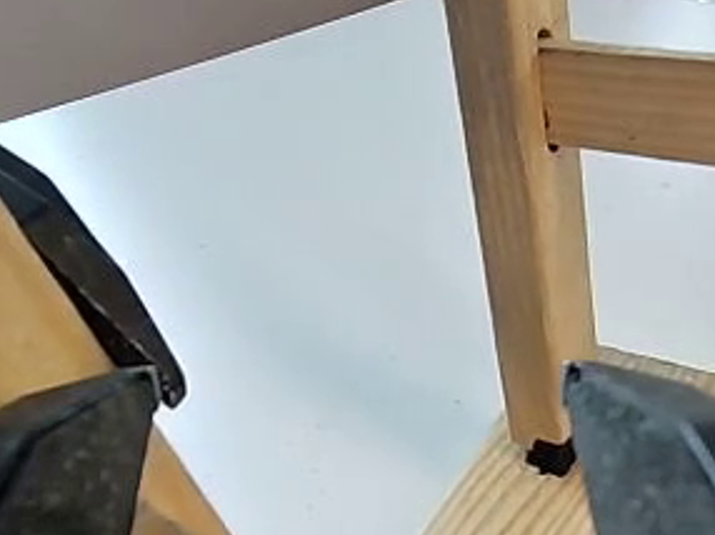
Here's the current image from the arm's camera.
Compare the depth of the spot at pixel 486,418 and the spot at pixel 611,451. Which is farther?
Answer:
the spot at pixel 486,418
Compare the depth of the spot at pixel 668,443 and the spot at pixel 496,278. Which is farther?
Answer:
the spot at pixel 496,278
Compare the depth of the spot at pixel 203,188 and the spot at pixel 16,526. Which is farther?
Answer:
the spot at pixel 203,188
camera to the spot at pixel 1,221 distance pls
Answer:
approximately 10.3 centimeters
